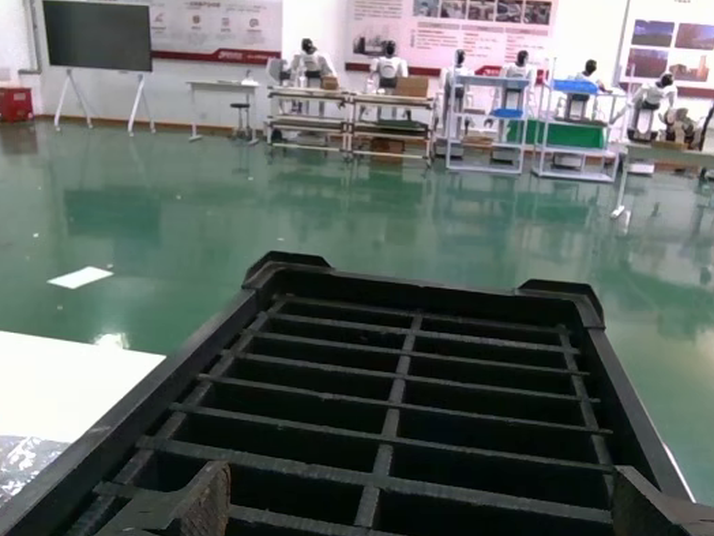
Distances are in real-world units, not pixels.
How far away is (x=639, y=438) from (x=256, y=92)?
6794mm

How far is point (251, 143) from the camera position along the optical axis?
269.71 inches

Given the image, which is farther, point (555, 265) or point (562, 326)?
point (555, 265)

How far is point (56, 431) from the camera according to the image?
543 millimetres

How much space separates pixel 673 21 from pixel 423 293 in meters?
6.351

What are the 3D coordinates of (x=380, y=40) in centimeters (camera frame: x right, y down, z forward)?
(28.0, -266.7, 614.7)

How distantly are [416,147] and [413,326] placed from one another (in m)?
5.733

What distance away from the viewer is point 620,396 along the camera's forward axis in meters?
0.358

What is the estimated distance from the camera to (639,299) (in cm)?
289.7

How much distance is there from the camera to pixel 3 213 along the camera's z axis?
12.144 ft

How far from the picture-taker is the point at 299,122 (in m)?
6.285

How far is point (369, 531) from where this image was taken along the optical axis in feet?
0.925

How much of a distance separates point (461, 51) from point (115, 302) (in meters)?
4.895

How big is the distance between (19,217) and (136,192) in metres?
0.910

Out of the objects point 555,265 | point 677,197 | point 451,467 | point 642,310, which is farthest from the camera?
point 677,197

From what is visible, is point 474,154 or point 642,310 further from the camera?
point 474,154

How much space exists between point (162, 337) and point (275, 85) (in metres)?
5.007

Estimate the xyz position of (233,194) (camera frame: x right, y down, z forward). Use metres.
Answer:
(-1.021, -0.615, 4.491)

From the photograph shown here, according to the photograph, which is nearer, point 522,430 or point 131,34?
point 522,430

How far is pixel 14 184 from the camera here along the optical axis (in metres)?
4.439

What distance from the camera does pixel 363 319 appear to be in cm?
53.9

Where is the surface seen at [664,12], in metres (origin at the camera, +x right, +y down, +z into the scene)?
(3.236, -2.687, 5.314)

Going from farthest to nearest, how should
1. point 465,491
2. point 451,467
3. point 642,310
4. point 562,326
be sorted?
point 642,310
point 562,326
point 451,467
point 465,491
